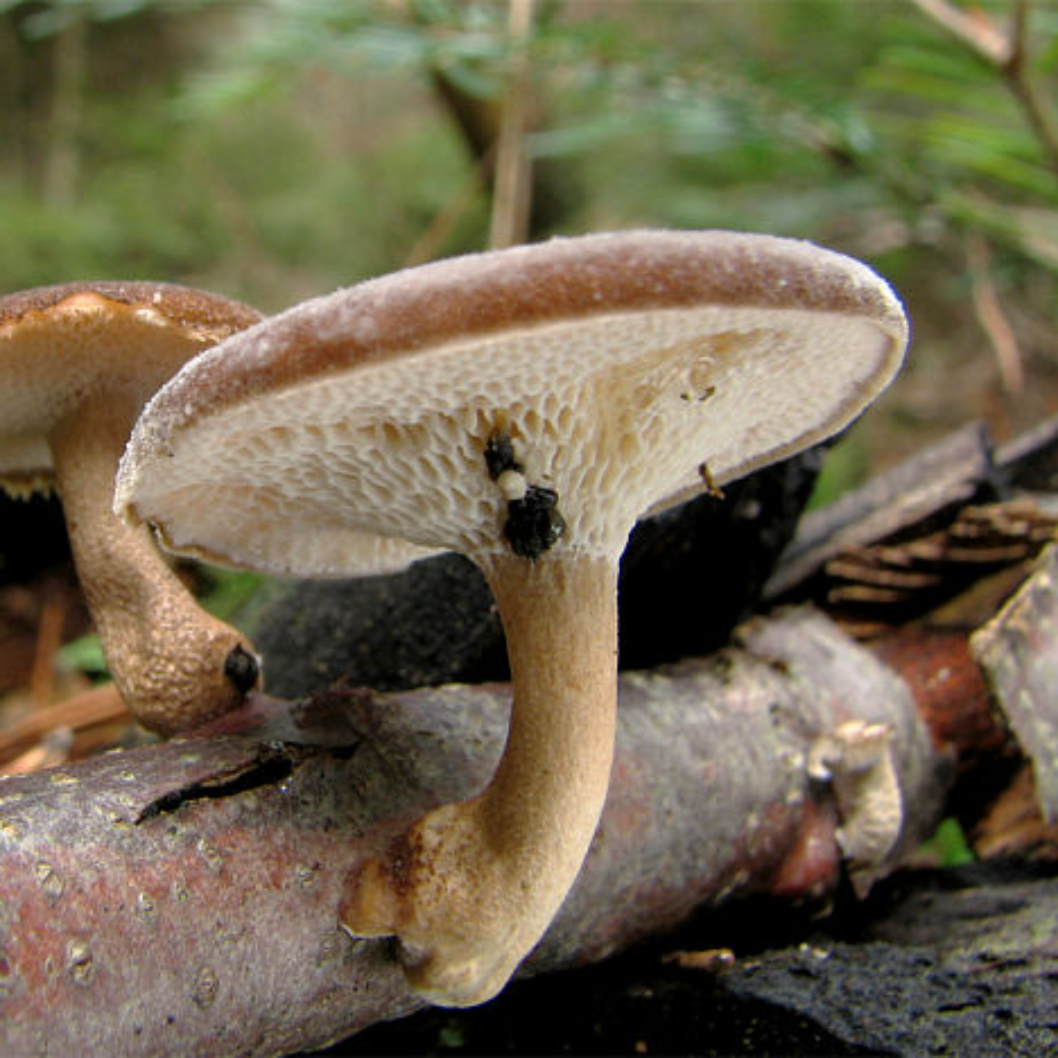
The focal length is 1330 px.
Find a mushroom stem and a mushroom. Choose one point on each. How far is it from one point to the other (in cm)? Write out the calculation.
Mushroom stem: at (523, 805), depth ≈ 6.0 cm
Mushroom: at (512, 489), depth ≈ 5.8 cm
Difference across the image ≈ 1.4 cm
Depth difference = 6.0 − 5.8 = 0.2 cm
Distance = √(difference across the image² + depth difference²) = √(1.4² + 0.2²) = 1.4 cm
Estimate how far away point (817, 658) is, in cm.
8.5
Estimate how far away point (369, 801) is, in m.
0.064
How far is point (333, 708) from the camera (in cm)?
6.7
